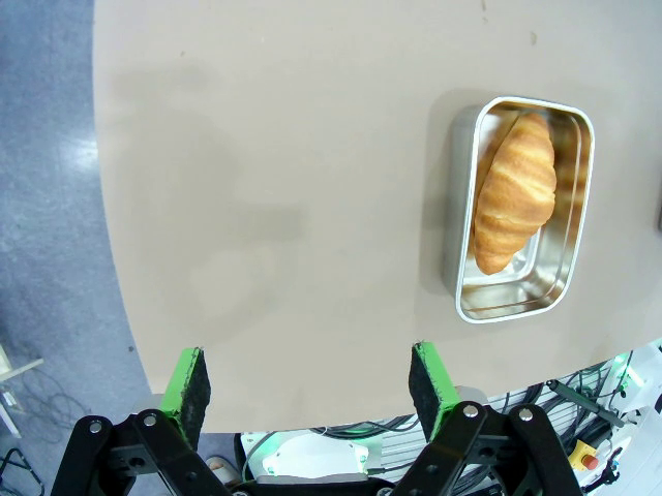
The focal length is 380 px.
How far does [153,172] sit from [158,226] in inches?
1.80

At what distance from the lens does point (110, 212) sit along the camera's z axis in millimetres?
274

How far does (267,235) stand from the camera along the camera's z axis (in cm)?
30.4

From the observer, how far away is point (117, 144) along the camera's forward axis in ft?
0.838

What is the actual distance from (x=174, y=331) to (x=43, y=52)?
1208 millimetres

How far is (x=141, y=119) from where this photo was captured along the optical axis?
0.827 ft

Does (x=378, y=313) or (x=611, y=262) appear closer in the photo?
(x=378, y=313)

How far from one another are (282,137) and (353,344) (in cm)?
20.4

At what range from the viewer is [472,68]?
274mm

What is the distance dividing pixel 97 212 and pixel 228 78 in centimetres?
109.4

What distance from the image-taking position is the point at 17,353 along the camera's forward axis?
1226 millimetres

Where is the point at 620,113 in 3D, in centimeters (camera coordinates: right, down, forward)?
(32.1, -15.6, 30.6)

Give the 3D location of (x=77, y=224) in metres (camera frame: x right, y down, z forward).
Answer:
(-0.878, -0.099, 1.091)

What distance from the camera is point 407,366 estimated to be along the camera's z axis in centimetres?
38.0

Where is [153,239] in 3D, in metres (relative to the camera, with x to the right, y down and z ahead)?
(-0.148, -0.012, 0.289)

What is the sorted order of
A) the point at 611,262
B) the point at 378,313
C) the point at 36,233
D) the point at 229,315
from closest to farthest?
1. the point at 229,315
2. the point at 378,313
3. the point at 611,262
4. the point at 36,233

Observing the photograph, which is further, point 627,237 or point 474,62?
point 627,237

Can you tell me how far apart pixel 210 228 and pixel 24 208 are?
4.169 ft

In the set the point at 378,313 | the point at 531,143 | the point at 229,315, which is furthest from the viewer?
the point at 378,313

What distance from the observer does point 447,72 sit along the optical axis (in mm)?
273

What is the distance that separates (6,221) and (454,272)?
153.1 centimetres

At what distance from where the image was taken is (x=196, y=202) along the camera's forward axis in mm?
284

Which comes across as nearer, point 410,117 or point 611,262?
point 410,117
